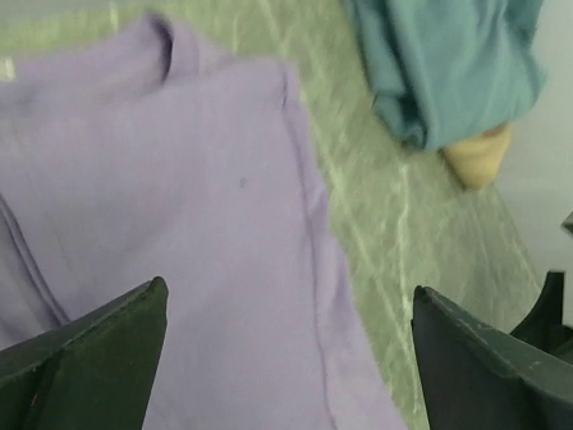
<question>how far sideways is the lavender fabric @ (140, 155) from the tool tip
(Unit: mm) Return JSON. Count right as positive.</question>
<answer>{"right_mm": -74}</answer>
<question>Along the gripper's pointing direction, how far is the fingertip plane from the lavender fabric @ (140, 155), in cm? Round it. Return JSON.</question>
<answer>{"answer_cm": 10}</answer>
